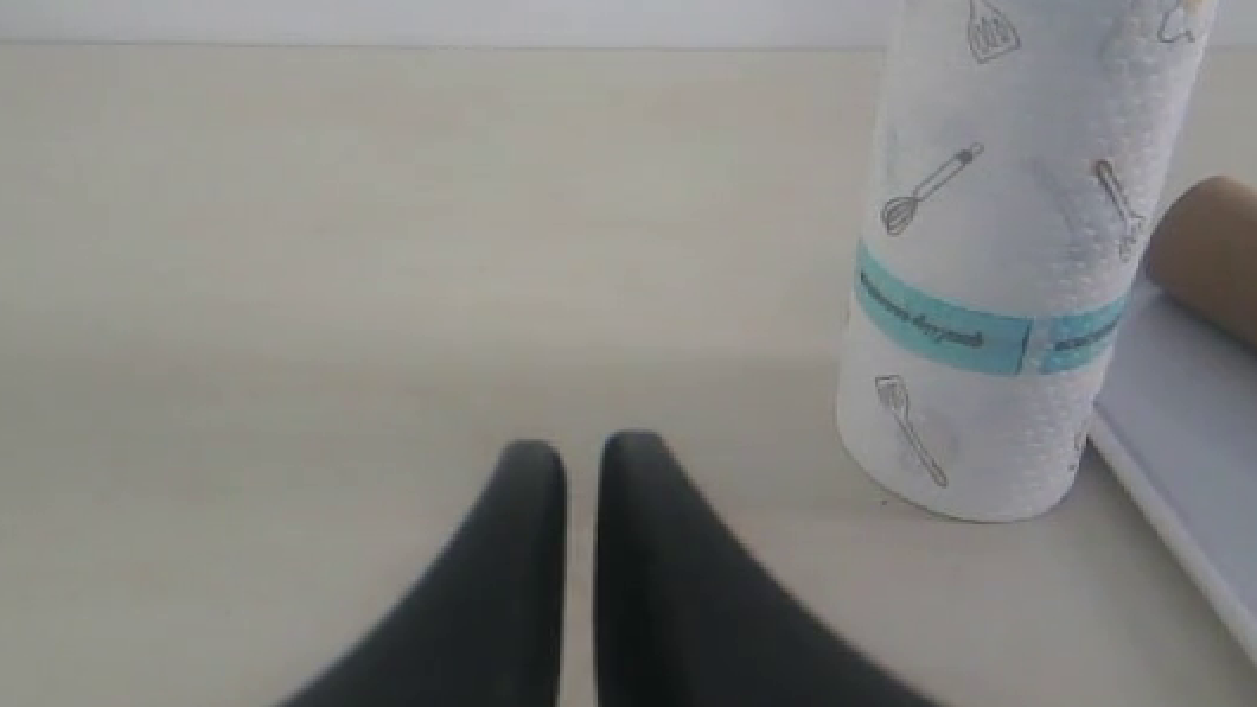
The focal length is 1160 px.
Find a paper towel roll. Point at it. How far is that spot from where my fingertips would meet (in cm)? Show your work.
Where the fingertips would meet: pixel (597, 574), depth ~ 12.0 cm
Paper towel roll: pixel (1039, 172), depth ~ 30.2 cm
Ahead = object depth - fingertip depth = 30.2 - 12.0 = 18.2 cm
Right of the fingertips ~ 11.6 cm
Down from the fingertips ~ -5.5 cm
Total distance = sqrt(ahead**2 + right**2 + down**2) = sqrt(18.2**2 + 11.6**2 + (-5.5)**2) = 22.3 cm
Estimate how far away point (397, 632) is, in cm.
7.8
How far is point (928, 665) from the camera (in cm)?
31.4
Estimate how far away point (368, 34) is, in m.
0.660
